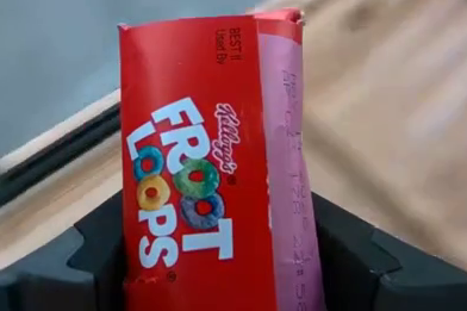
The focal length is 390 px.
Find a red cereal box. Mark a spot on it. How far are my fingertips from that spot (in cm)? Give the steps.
Where the fingertips would meet: at (217, 196), depth ~ 11.0 cm
Red cereal box: at (224, 275), depth ~ 6.5 cm
Forward = object depth - fingertip depth = 6.5 - 11.0 = -4.5 cm
Right of the fingertips ~ -0.3 cm
Down from the fingertips ~ 0.5 cm
Total distance = sqrt(forward**2 + right**2 + down**2) = sqrt((-4.5)**2 + (-0.3)**2 + 0.5**2) = 4.5 cm
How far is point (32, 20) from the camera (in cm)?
159.4
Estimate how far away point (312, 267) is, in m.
0.069
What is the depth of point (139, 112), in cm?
7.4
